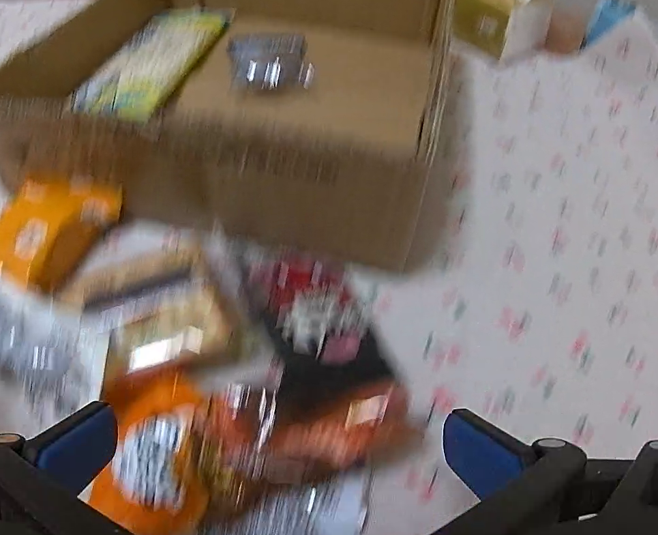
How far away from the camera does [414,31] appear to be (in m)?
0.387

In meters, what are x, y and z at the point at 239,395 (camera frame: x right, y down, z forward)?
(-0.035, 0.051, 0.197)

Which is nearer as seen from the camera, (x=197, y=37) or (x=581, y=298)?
(x=581, y=298)

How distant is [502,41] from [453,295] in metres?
0.268

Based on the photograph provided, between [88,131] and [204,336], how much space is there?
114 millimetres

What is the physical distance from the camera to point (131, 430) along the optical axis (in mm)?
197

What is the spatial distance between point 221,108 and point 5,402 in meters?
0.221

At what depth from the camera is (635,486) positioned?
69mm

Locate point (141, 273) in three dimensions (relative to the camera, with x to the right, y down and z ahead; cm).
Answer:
(-8.5, 0.3, 22.1)

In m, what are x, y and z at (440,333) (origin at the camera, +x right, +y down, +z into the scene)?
(0.054, 0.032, 0.243)

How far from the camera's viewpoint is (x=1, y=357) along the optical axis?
188 mm

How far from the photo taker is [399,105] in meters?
0.330

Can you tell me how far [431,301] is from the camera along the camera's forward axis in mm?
254

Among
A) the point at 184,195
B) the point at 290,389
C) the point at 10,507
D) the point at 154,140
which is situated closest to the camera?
the point at 10,507

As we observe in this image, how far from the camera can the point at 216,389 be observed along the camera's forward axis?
0.216m

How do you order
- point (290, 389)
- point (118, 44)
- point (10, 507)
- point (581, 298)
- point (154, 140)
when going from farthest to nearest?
1. point (118, 44)
2. point (581, 298)
3. point (154, 140)
4. point (290, 389)
5. point (10, 507)

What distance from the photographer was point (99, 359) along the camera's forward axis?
18.7 cm

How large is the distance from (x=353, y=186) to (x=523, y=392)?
0.125 metres

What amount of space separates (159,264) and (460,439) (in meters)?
0.157

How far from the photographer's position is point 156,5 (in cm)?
38.6

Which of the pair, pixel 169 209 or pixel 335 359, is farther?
pixel 169 209

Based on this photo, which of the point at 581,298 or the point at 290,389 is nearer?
the point at 290,389

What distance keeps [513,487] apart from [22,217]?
0.259 meters
